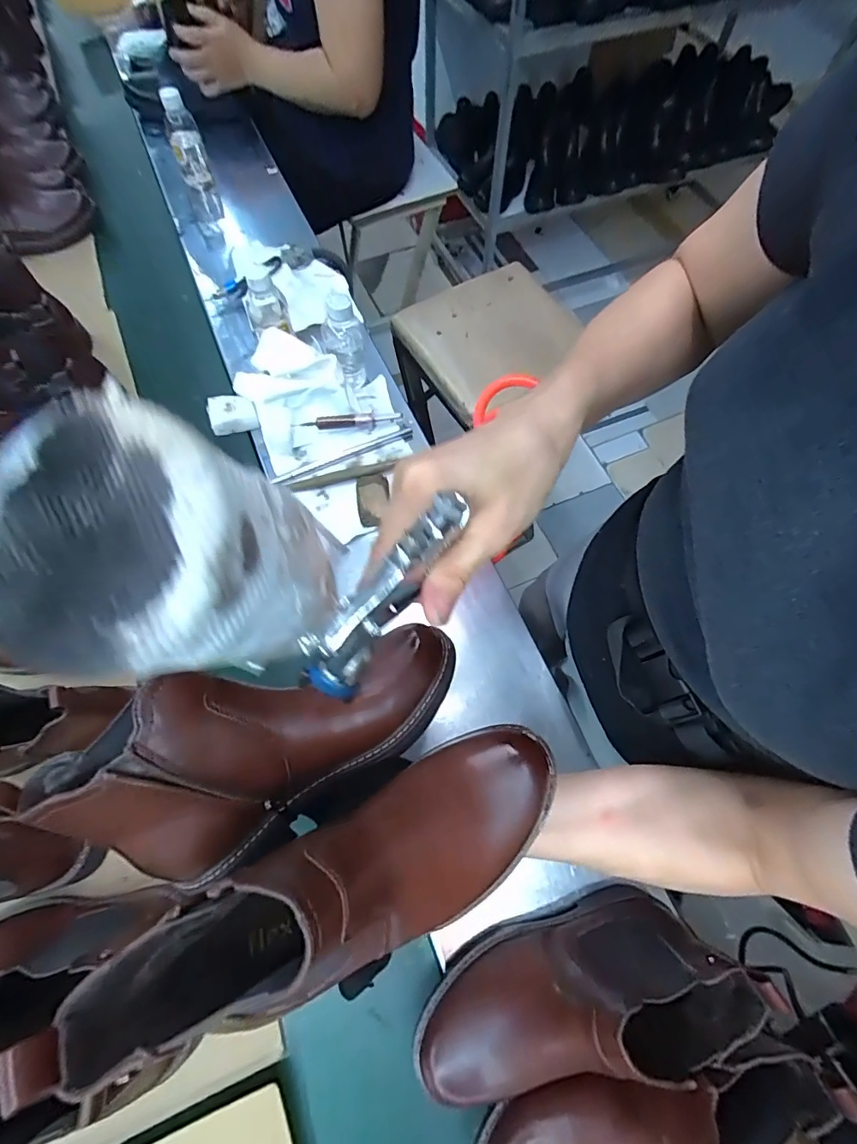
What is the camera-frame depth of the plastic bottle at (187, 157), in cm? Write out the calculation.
Edge pixels: (167, 86), (214, 226)
True size across the line of sight ≈ 27.7 cm
Size in pixels = √((214 − 167)² + (226 − 86)²) = 148 px
Focal length ≈ 470 px
Distance = focal length × true size / size in pixels = 470 × 27.7 / 148 = 88.0 cm
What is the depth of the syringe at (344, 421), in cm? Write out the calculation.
Edge pixels: (301, 423), (403, 419)
True size across the line of sight ≈ 14.6 cm
Size in pixels = √((403 − 301)² + (423 − 419)²) = 102 px
Distance = focal length × true size / size in pixels = 470 × 14.6 / 102 = 67.3 cm
